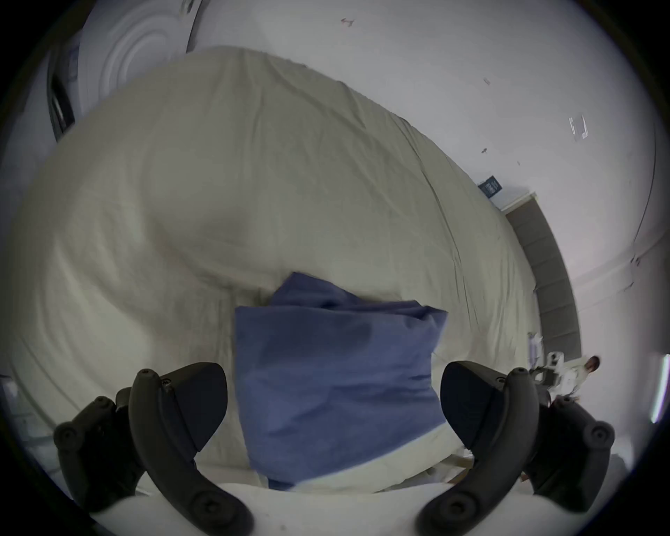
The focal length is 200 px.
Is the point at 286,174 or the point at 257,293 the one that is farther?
the point at 286,174

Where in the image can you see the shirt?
(332, 380)

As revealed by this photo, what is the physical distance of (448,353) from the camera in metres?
0.254

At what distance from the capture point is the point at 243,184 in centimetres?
20.9

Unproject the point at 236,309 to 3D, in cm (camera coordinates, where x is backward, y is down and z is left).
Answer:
(-15.6, 3.5, 8.6)

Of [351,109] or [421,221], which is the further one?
[351,109]

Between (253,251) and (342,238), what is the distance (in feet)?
0.354

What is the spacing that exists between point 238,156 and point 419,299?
0.321m

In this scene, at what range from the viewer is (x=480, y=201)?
633 mm

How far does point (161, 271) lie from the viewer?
14.0 centimetres

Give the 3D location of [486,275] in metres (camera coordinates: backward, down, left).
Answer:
(-0.403, 0.016, -0.379)

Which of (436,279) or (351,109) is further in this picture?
(351,109)

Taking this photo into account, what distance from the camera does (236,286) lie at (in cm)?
16.9

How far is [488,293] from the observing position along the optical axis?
37.5cm

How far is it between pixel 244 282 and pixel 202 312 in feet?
0.162

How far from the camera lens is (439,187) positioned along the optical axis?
455 mm

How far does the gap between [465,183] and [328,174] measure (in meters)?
0.660

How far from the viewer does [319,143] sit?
0.300 m
